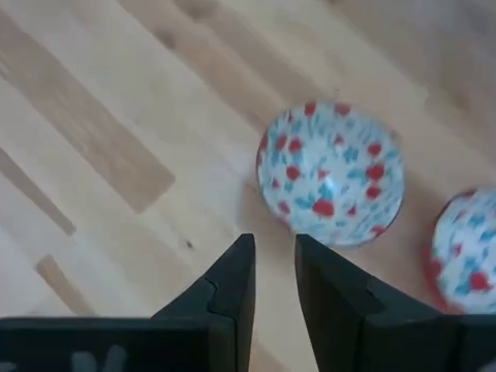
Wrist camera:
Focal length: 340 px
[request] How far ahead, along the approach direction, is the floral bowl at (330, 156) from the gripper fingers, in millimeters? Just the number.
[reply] 203
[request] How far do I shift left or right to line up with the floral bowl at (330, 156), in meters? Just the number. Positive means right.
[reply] 0.069
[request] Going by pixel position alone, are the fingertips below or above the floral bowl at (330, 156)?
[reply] below
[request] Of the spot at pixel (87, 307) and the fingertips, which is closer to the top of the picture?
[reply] the fingertips
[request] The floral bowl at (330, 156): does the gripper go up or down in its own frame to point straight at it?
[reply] down
